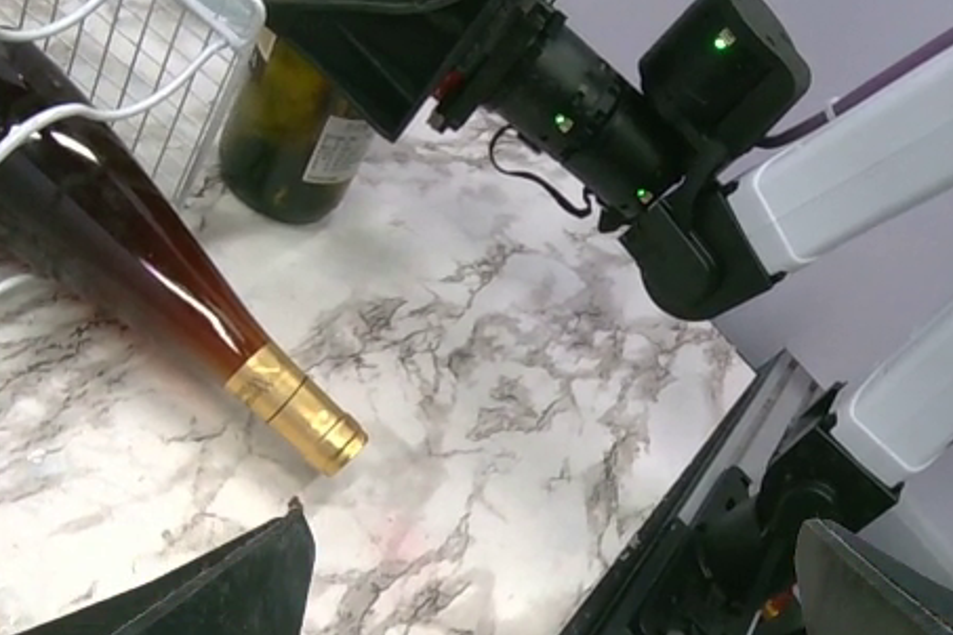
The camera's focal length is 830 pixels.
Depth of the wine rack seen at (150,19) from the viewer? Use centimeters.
50.1 cm
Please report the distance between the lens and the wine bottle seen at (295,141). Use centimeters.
44.3 cm
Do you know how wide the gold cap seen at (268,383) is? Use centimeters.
2.6 cm
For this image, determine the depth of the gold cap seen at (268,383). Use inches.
14.3 in
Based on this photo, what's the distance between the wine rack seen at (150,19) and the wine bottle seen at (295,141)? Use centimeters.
15.8 cm
